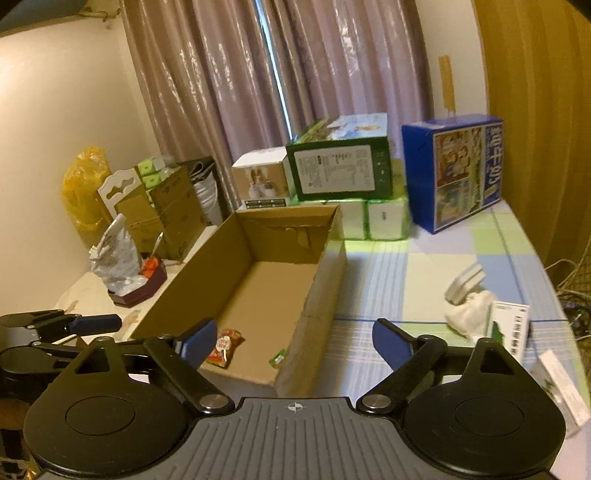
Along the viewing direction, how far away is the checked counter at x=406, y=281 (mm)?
461 millimeters
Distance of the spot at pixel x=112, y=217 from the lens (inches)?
49.3 inches
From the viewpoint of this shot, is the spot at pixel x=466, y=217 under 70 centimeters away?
yes
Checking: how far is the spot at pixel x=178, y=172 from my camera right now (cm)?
134.1 centimeters
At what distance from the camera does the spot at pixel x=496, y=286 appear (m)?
0.390 meters
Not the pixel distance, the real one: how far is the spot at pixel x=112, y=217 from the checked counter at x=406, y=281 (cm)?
144.3 centimeters
